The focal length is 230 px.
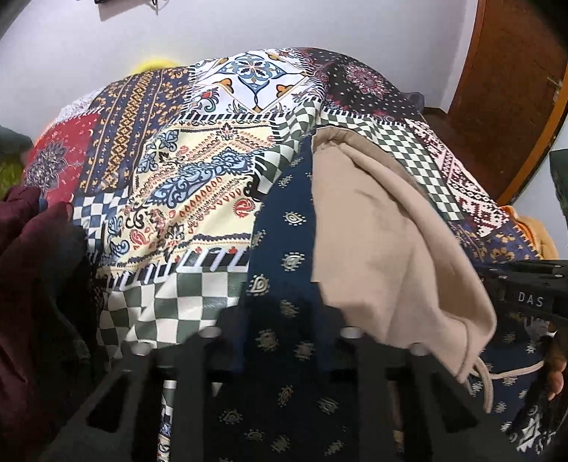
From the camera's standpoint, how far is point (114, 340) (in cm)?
10.2

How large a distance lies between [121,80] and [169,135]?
25.0cm

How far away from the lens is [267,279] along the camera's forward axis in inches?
4.27

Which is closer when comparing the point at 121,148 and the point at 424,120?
the point at 121,148

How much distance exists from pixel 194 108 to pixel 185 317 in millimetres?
250

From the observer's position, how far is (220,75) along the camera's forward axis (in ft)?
0.887

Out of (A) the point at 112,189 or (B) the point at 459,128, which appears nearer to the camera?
(A) the point at 112,189

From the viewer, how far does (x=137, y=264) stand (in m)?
0.119

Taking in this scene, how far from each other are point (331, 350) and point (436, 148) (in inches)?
14.76

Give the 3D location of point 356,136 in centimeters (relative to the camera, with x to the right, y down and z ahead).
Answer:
(7.3, -9.4, 20.7)

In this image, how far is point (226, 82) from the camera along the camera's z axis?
0.263 metres

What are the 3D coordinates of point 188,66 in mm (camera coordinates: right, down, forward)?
(-171, -297, 305)

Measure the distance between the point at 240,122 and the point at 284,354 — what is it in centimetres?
25.1

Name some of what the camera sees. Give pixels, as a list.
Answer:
- white wall [58, 41]
- wooden door [510, 67]

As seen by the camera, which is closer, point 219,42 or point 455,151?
point 219,42

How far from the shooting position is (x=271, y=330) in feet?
0.306

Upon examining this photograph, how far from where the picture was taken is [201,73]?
0.928 feet

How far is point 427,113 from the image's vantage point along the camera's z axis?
1.507m
